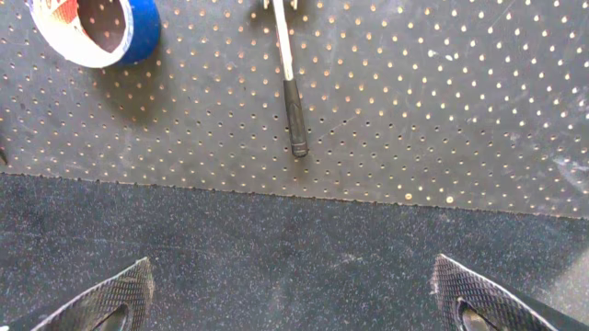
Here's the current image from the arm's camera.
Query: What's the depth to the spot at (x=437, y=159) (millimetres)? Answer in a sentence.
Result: The distance from the camera to the spot at (x=437, y=159) is 346 millimeters.
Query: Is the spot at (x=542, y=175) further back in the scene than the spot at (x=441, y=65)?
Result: yes
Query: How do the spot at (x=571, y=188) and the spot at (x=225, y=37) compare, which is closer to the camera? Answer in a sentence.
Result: From the camera's viewpoint, the closer of the spot at (x=571, y=188) and the spot at (x=225, y=37) is the spot at (x=225, y=37).
